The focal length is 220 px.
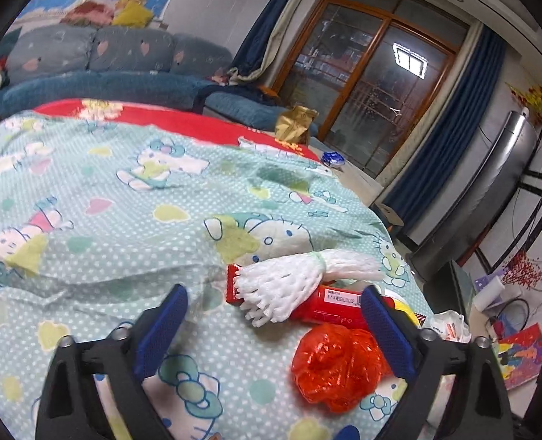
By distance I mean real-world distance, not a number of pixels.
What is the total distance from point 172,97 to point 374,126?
2037 mm

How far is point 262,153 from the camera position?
434 mm

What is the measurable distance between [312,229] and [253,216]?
71mm

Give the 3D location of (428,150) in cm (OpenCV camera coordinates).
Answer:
(141.2, -64.5, 157.3)

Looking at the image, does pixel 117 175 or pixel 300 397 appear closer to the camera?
pixel 300 397

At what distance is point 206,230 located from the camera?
16.7 cm

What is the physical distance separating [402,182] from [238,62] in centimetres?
220.5

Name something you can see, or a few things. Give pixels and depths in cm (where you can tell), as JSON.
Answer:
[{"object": "foam netting", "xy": [287, 290], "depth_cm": 14.5}, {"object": "red bag", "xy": [335, 366], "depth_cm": 10.8}, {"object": "blue sofa", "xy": [95, 61]}]

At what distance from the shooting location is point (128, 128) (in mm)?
266

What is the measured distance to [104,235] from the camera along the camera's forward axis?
142 mm

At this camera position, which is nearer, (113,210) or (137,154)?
(113,210)

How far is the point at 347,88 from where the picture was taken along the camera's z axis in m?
2.014

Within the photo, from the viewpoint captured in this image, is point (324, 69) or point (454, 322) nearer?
point (454, 322)

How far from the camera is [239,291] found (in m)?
0.145

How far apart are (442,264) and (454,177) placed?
2.731 ft

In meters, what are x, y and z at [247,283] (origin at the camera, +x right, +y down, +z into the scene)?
(-0.016, 0.043, 0.146)

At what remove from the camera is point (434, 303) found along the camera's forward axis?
3.097 ft

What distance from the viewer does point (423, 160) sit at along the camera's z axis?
1620mm
